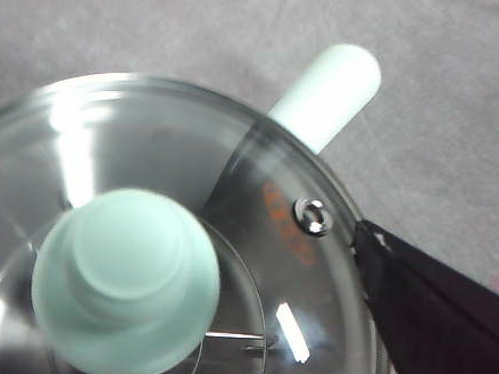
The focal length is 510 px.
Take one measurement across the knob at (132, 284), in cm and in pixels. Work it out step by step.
Real size ~ 4.8 cm
Endpoints: (32, 284), (219, 284)
Size in pixels = 219 - 32 = 187 px
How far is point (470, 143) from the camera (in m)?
0.36
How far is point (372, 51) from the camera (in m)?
0.40
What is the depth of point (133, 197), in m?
0.12
